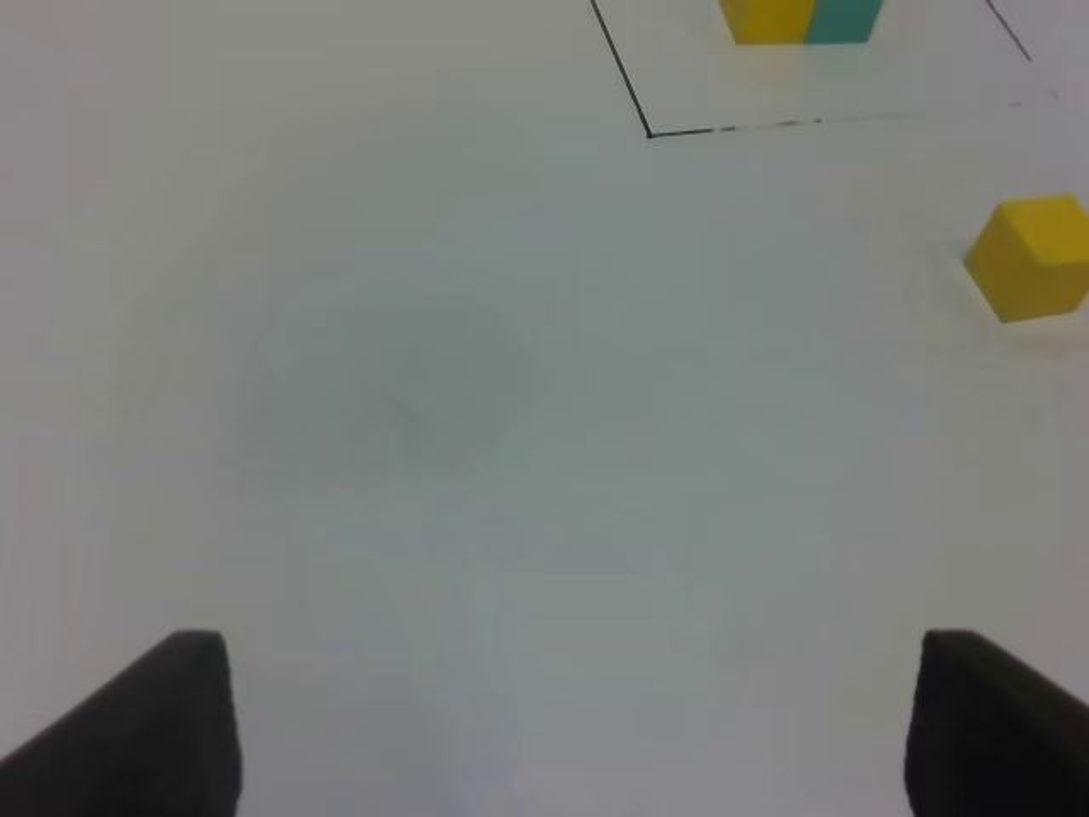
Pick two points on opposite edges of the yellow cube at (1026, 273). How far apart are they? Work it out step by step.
True span ≈ 5.2 cm
Opposite edges: (1026, 198), (1026, 319)
Span in the image = 319 - 198 = 121 px
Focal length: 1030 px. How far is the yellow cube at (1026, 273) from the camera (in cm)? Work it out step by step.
Depth = focal length · true span / span in the image = 1030 · 5.2 / 121 = 44.3 cm
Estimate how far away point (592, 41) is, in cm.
55.2
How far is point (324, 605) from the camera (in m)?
0.356
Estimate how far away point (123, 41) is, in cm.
51.6
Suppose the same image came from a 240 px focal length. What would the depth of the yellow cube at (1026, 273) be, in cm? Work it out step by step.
Depth = focal length · true span / span in the image = 240 · 5.2 / 121 = 10.3 cm
